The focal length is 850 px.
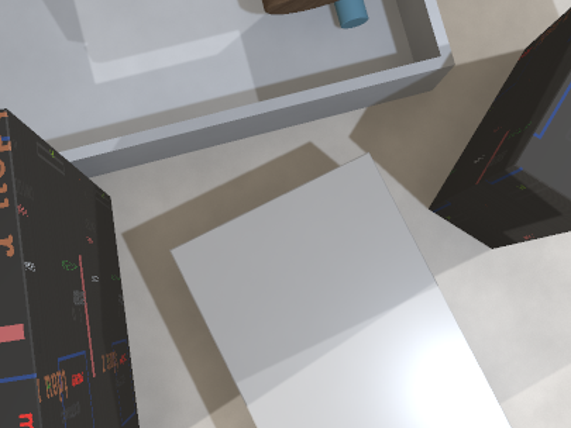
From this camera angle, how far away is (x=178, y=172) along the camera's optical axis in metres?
0.666

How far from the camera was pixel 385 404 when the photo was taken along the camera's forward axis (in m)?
0.557

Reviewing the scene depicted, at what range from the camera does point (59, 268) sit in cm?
43.0

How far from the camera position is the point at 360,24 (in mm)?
679

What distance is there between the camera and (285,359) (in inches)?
21.93

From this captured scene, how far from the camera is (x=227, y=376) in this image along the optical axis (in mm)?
651

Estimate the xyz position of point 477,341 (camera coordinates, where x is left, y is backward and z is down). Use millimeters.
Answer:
(-149, -664, 99)

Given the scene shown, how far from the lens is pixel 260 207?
0.567 m

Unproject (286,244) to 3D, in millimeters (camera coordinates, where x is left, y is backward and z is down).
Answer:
(-1, -565, 20)

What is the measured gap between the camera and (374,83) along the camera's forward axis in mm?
604

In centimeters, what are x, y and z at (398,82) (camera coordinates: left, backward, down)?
(-8.2, -61.7, -9.6)

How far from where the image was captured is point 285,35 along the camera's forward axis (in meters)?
0.679
